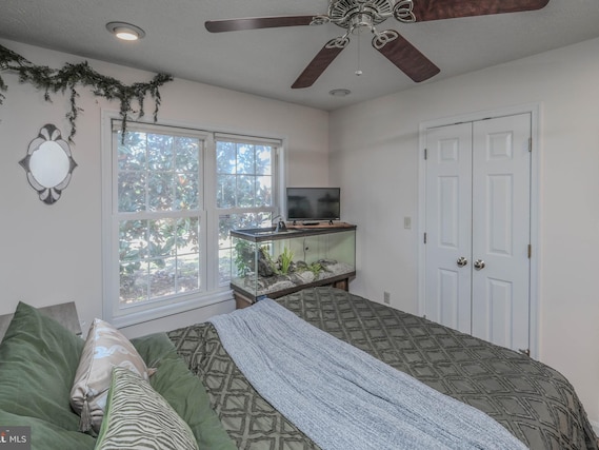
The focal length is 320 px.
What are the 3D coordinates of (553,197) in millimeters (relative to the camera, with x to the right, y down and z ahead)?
(1811, -196, 2313)

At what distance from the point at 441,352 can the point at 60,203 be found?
8.72ft

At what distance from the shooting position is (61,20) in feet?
6.09

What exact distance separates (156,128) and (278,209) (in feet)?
4.90

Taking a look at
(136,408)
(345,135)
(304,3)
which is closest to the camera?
(136,408)

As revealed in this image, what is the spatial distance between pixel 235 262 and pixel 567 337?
8.94ft

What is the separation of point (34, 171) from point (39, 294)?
0.86 metres

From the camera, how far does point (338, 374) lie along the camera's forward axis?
1399 millimetres

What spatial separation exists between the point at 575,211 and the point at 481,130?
2.94 feet

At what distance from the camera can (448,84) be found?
2.83 metres

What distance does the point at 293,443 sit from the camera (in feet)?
3.48

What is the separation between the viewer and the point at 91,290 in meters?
2.45

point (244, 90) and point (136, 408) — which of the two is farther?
point (244, 90)

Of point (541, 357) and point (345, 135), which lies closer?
point (541, 357)

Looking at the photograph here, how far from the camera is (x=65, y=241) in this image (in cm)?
233

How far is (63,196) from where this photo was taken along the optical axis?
2.31 meters

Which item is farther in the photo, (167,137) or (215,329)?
(167,137)

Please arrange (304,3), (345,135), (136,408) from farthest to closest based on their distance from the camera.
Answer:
(345,135) → (304,3) → (136,408)

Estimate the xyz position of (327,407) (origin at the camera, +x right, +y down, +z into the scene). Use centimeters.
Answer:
(11, 68, 121)

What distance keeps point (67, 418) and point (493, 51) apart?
122 inches

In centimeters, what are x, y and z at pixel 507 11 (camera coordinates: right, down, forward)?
(80, -82, 124)

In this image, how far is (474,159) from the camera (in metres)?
2.70

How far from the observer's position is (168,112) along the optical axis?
9.02 ft
